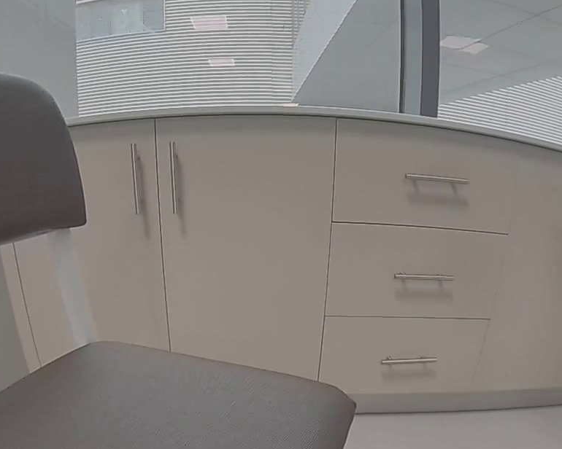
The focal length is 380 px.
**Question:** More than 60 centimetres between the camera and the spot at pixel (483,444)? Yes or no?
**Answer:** yes

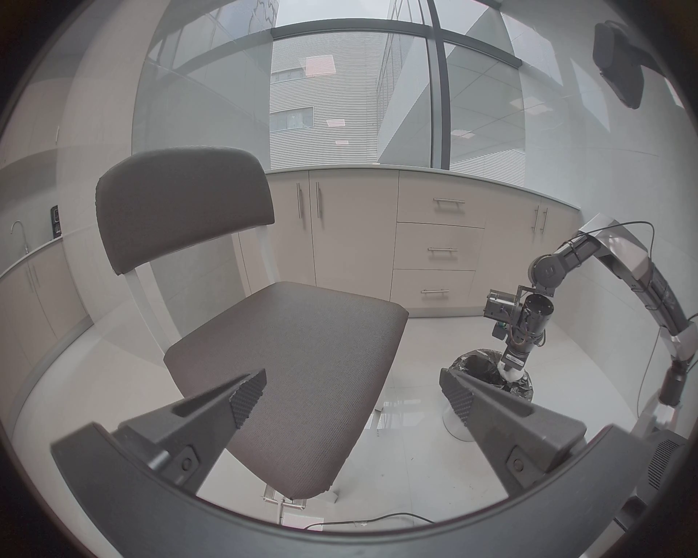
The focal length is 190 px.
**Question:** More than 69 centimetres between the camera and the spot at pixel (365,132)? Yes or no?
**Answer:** yes

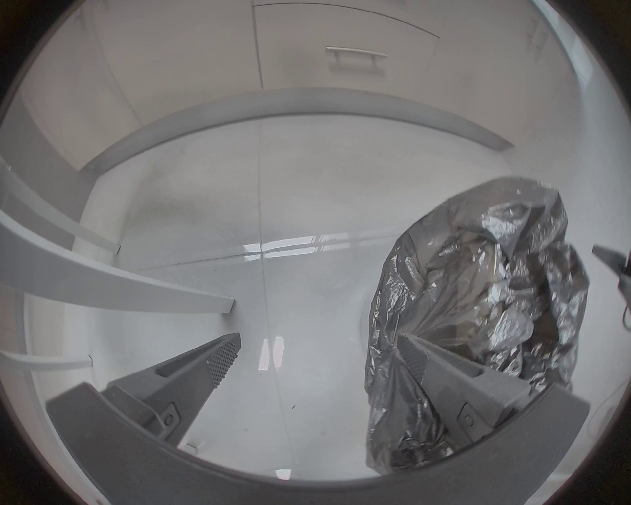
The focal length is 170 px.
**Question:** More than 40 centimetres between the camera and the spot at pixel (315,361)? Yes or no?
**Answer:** no

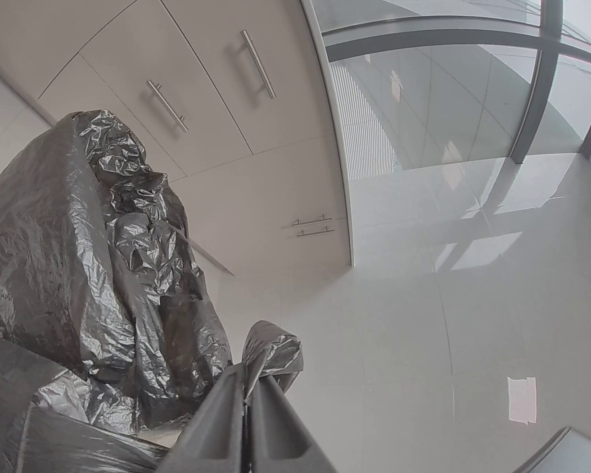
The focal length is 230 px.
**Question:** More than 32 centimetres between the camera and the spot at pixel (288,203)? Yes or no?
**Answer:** yes

